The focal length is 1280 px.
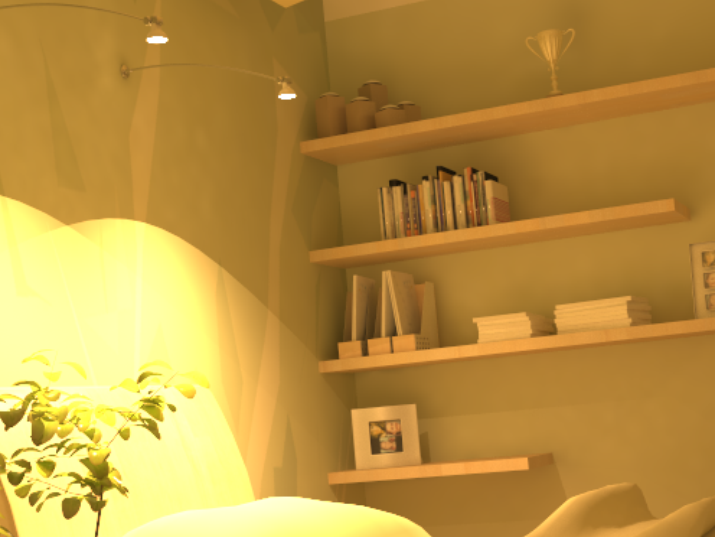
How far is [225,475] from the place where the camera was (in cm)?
361

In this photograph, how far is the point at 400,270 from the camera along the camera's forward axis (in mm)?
4829

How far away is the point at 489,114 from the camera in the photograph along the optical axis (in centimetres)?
441

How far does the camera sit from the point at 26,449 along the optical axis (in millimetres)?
2572

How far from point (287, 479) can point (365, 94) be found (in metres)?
1.47

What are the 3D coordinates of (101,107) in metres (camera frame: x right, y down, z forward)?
(-0.70, -0.44, 3.61)

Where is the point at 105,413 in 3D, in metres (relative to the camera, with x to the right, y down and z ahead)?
(-0.54, 0.31, 2.79)

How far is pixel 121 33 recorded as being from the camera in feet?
12.3

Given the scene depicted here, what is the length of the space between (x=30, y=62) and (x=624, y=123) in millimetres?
2112

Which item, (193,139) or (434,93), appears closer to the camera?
(193,139)

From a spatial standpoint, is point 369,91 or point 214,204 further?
point 369,91

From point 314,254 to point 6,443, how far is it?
1.92 m

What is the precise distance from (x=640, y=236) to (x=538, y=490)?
3.21 feet

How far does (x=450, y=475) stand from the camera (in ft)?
15.4

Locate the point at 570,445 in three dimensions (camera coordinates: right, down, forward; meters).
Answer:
(0.76, 0.63, 4.50)

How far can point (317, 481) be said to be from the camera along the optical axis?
448 centimetres

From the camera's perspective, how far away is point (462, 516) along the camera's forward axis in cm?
465

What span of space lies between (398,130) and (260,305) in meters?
0.81

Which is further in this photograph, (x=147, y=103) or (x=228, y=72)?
(x=228, y=72)

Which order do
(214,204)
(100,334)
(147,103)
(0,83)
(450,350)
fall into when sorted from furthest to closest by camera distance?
(450,350) → (214,204) → (147,103) → (100,334) → (0,83)

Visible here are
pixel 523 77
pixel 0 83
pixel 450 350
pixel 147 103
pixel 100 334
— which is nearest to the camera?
pixel 0 83

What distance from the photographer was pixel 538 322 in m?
4.39

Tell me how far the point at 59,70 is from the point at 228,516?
1296 mm
